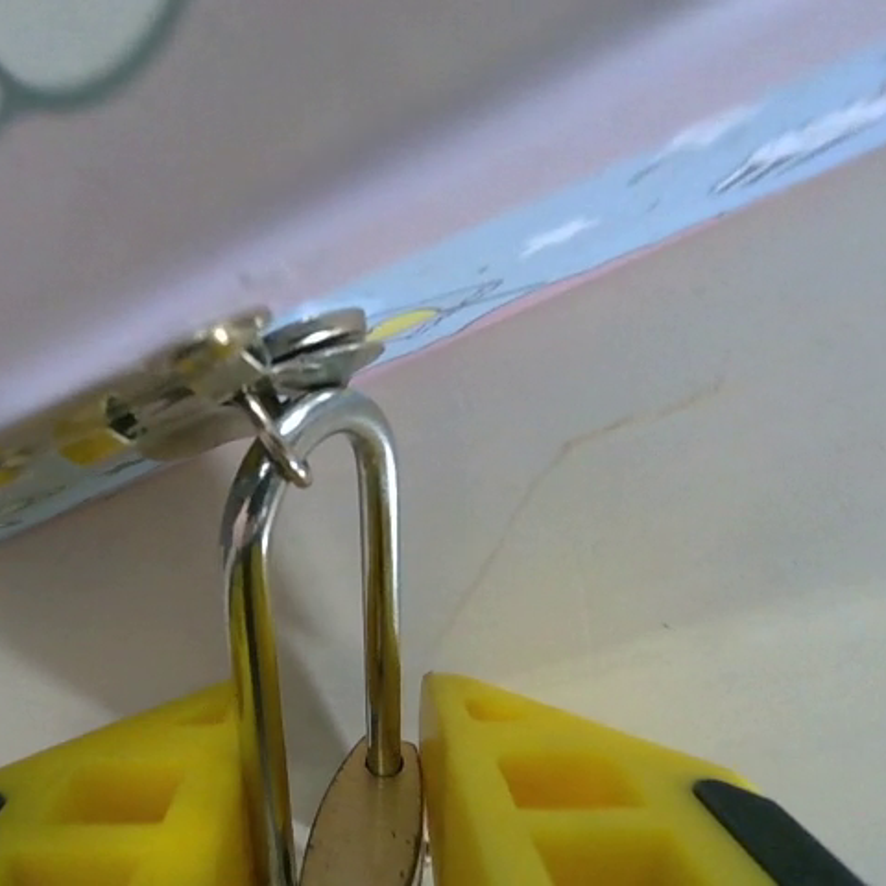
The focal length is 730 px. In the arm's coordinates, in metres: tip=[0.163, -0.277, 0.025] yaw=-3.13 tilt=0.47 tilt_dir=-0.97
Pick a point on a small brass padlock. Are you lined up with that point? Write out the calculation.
Small brass padlock: pixel (368, 826)
Where the gripper would land: (347, 712)
Offset right in the image ~ 0.005 m
Offset up in the image ~ -0.008 m
Image right, in the arm's axes = (cos(yaw), sin(yaw)) = (cos(-3.13), sin(-3.13)) = (-1.000, -0.012)
Image up, in the arm's axes = (-sin(yaw), cos(yaw)) = (0.012, -1.000)
Move = offset right * image right + offset up * image up = 0.005 * (-1.000, -0.012) + (-0.008) * (0.012, -1.000) = (-0.005, 0.008) m
New position = tip + move = (0.163, -0.277) + (-0.005, 0.008) = (0.158, -0.269) m
Length of the move = sqrt((-0.005)**2 + 0.008**2) = 0.009 m
Lined up (within 0.02 m)? 0.009 < 0.02, so yes
